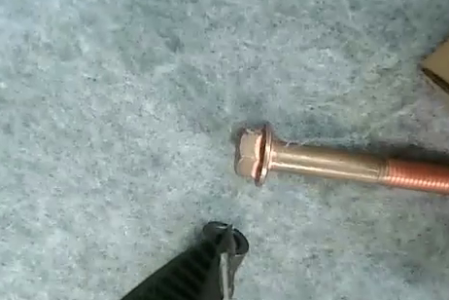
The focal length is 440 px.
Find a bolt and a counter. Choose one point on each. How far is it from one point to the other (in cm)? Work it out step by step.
Bolt: pixel (349, 160), depth ~ 14.5 cm
Counter: pixel (81, 61), depth ~ 13.8 cm
Difference in the image plane ~ 9.1 cm
Depth difference = 14.5 - 13.8 = 0.7 cm
Total distance = sqrt(difference in the image plane**2 + depth difference**2) = sqrt(9.1**2 + 0.7**2) = 9.1 cm
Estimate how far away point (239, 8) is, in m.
0.13
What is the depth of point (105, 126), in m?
0.15
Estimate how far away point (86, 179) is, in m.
0.16
